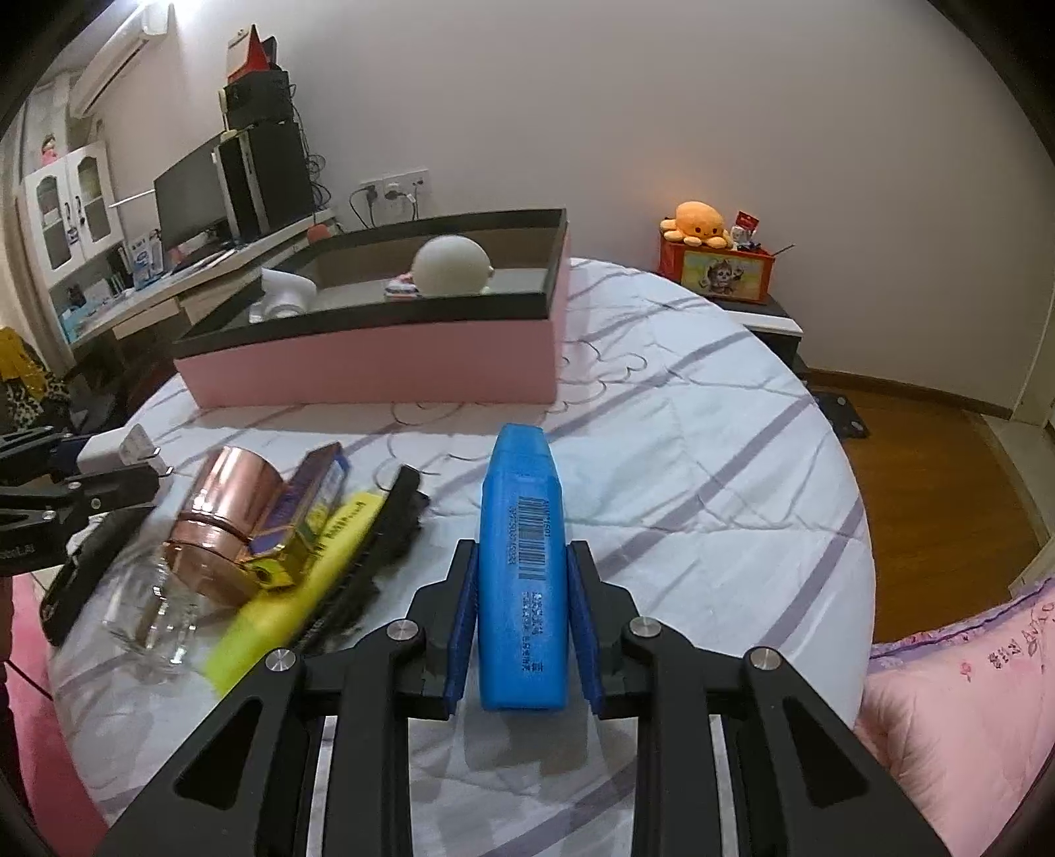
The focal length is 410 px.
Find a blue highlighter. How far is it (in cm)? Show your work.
Location: (520, 548)
Edges: (478, 568), (566, 568)
Apparent size = 566 - 478 = 88 px
True size ≈ 2.4 cm
Distance = focal length * true size / apparent size = 410 * 2.4 / 88 = 11.2 cm
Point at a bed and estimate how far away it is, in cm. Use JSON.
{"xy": [692, 420], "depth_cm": 18.5}
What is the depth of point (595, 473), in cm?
16.6
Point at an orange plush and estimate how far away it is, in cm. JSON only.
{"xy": [699, 222], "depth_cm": 90.4}
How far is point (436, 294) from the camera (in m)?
0.22
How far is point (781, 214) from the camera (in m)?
0.97
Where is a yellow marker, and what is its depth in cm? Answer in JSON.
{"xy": [301, 591], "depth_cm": 12.2}
